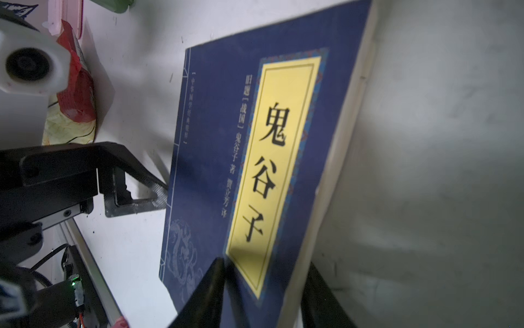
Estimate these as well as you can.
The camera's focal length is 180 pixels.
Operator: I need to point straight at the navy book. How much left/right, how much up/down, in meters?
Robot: Right 0.007 m, up 0.079 m.
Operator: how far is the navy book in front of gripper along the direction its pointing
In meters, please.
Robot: About 0.027 m.
